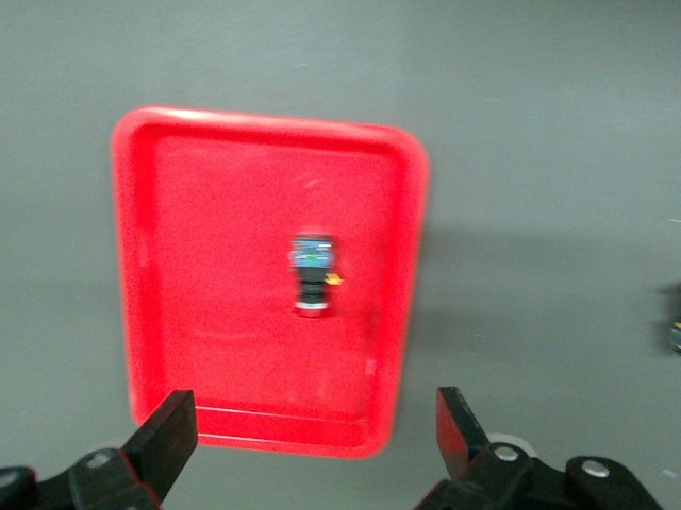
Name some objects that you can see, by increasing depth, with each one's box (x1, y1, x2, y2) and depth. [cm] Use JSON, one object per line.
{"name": "small black electronic component", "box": [290, 236, 339, 316], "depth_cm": 36.8}
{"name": "red plastic tray", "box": [113, 106, 428, 458], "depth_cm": 38.4}

